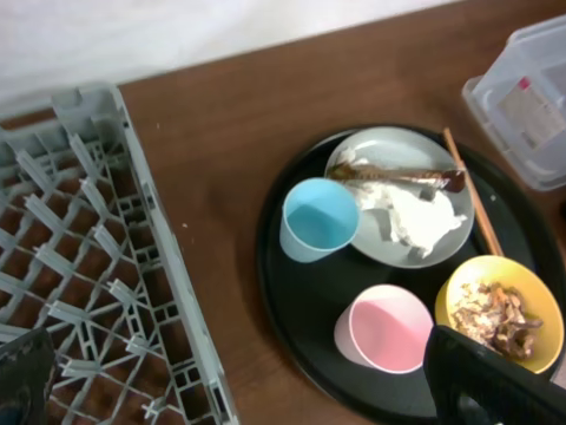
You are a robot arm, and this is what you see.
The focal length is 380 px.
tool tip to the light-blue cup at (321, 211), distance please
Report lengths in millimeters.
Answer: I'd put it at 343 millimeters.
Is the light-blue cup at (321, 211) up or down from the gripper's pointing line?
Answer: To aim directly at the light-blue cup at (321, 211), the end effector must shift, in its own frame, down.
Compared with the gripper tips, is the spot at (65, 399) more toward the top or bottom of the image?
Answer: The spot at (65, 399) is closer to the bottom edge than the gripper tips.
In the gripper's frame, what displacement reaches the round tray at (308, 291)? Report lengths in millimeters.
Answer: The hand-frame displacement from the fingertips to the round tray at (308, 291) is 75 millimeters to the right, 198 millimeters down and 280 millimeters forward.
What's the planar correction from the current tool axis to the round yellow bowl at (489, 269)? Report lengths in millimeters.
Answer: The in-plane displacement from the gripper axis to the round yellow bowl at (489, 269) amounts to 275 millimeters to the right and 170 millimeters down.
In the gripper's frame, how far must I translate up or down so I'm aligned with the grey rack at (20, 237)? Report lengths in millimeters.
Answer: The up/down offset of the grey rack at (20, 237) from the tool axis, in the gripper's frame, is 140 millimeters down.
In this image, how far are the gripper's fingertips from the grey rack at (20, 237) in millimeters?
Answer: The fingertips are 413 millimeters from the grey rack at (20, 237).
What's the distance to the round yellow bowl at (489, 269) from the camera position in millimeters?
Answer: Looks like 422 millimeters.
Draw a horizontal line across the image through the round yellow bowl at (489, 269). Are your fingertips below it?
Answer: Yes.
